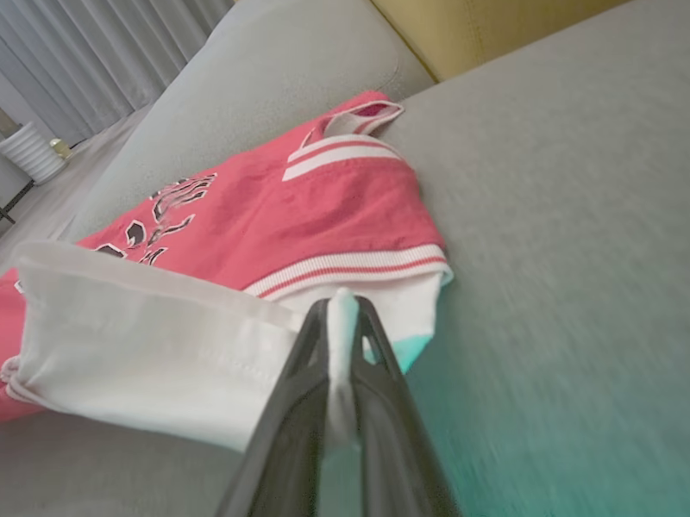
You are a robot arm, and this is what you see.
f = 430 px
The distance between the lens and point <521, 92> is 0.24 m.
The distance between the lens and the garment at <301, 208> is 0.19 m.
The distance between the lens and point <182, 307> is 0.13 m.
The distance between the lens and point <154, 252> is 0.23 m.
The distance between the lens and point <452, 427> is 0.12 m.
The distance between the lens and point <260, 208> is 0.22 m.
